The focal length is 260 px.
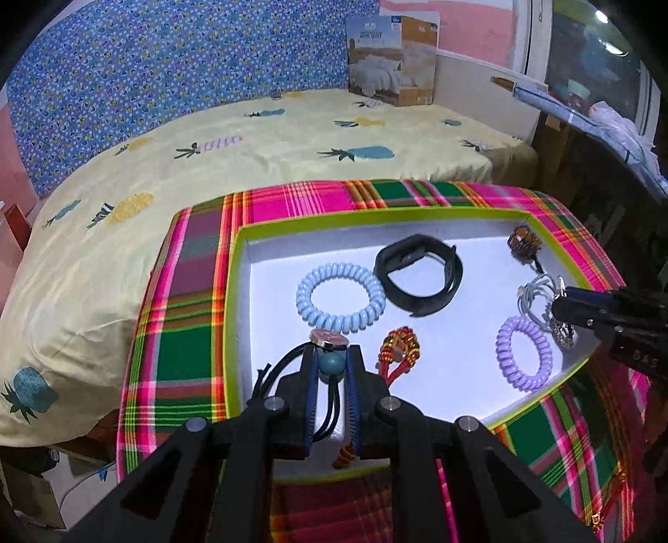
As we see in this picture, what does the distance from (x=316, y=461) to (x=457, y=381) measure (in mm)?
88

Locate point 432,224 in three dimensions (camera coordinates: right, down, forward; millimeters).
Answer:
(83, -51, 192)

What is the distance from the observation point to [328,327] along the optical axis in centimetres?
14.6

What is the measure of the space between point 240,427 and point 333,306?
103 mm

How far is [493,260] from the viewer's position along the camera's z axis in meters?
0.193

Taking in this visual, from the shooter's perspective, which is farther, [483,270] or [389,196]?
[389,196]

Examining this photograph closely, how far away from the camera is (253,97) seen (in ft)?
3.095

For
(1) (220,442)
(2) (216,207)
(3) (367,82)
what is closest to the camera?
(1) (220,442)

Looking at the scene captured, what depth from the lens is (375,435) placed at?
0.068m

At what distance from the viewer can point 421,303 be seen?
15.1 cm

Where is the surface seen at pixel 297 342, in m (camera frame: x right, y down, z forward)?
(-0.019, 0.032, 0.144)

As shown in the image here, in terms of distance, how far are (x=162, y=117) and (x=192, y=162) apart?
634 millimetres

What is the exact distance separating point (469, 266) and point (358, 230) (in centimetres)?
9.6

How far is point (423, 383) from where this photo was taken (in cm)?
12.8

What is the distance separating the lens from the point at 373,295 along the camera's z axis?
160 mm

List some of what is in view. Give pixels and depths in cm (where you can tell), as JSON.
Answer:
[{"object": "black cord necklace", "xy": [329, 368]}, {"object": "plaid-covered table", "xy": [183, 326], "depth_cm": 14.6}, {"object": "green-rimmed tray", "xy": [234, 292], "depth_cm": 13.8}]

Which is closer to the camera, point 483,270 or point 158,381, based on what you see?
point 158,381

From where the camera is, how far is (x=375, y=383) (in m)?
0.092
